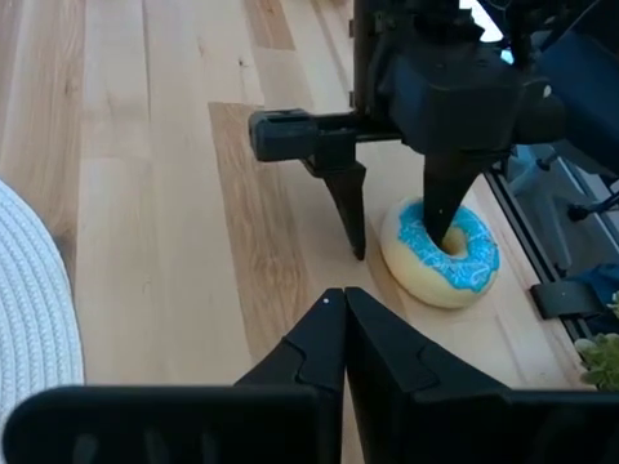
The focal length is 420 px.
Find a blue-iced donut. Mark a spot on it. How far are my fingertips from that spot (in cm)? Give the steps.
Where the fingertips would meet: at (347, 309), depth ≈ 11.0 cm
Blue-iced donut: at (448, 277), depth ≈ 26.4 cm
Forward = object depth − fingertip depth = 26.4 − 11.0 = 15.4 cm
Right of the fingertips ≈ 7.8 cm
Down from the fingertips ≈ 0.7 cm
Straight-line distance = √(forward² + right² + down²) = √(15.4² + 7.8² + 0.7²) = 17.3 cm
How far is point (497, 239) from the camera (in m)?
0.333
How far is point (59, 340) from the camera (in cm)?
20.5
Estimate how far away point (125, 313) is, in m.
0.224
